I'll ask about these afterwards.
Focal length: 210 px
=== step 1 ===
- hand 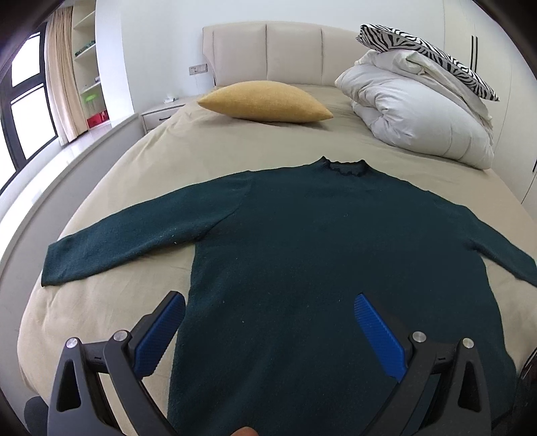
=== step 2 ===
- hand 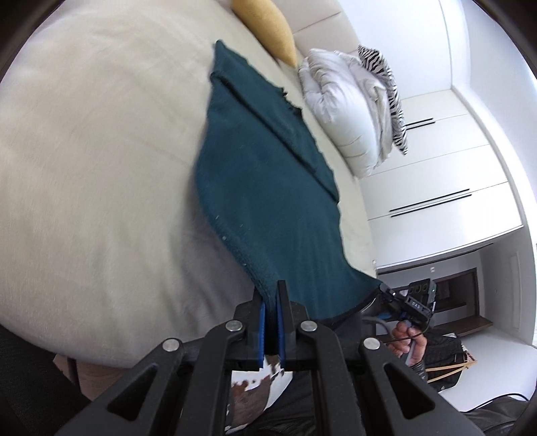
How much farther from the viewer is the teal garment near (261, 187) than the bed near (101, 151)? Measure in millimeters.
159 mm
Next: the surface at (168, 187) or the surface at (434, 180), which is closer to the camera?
the surface at (168, 187)
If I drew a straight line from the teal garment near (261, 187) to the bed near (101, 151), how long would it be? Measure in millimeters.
192 mm
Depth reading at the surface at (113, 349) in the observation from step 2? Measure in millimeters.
82 mm
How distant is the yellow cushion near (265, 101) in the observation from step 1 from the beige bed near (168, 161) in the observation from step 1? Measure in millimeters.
334 mm
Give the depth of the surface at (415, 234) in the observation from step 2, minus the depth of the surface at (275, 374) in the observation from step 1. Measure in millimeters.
1434 mm
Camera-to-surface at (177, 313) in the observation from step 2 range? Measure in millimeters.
129 mm
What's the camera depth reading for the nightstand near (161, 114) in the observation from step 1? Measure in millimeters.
1372 mm
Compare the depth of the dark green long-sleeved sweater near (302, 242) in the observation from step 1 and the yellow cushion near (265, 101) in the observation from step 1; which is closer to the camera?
the dark green long-sleeved sweater
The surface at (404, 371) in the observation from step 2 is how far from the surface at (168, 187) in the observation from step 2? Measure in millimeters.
181 mm
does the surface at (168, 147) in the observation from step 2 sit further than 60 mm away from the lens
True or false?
true
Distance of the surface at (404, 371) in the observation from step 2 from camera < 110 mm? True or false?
true
